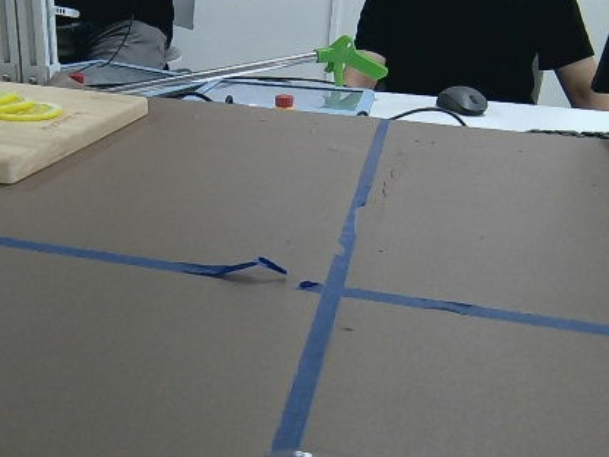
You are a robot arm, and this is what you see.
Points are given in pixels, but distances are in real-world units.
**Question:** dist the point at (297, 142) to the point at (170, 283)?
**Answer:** Somewhere around 29.6 centimetres.

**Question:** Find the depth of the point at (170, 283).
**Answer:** Somewhere near 34.7 centimetres.

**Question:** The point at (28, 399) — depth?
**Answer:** Estimated at 25.0 centimetres.

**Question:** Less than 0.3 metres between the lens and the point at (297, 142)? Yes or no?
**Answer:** no

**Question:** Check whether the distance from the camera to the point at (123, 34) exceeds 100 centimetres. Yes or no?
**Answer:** yes

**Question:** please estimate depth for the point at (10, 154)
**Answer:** 47.0 centimetres, roughly.

